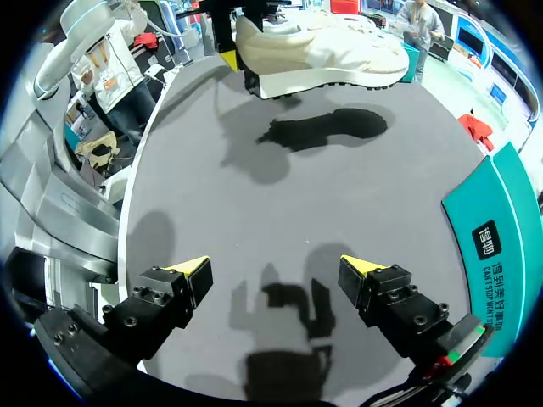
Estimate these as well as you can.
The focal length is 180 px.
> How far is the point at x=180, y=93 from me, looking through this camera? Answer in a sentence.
The point at x=180, y=93 sits 53.0 centimetres from the camera.
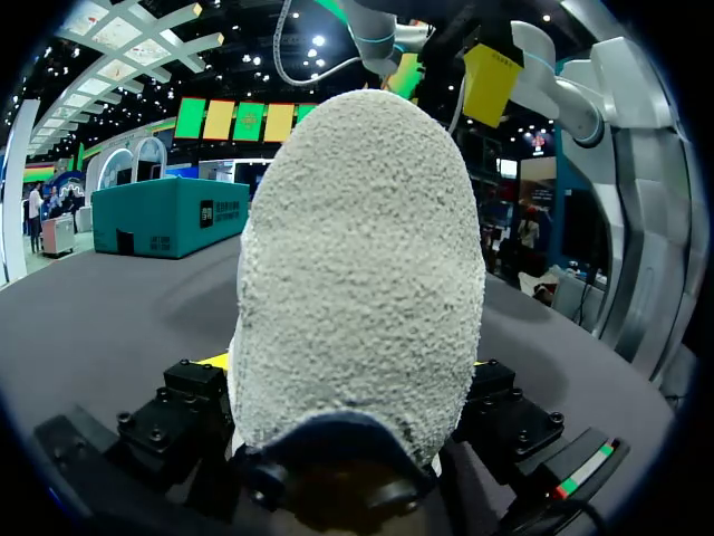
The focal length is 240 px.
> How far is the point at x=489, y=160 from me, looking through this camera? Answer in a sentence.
The point at x=489, y=160 sits 235.0 centimetres from the camera.
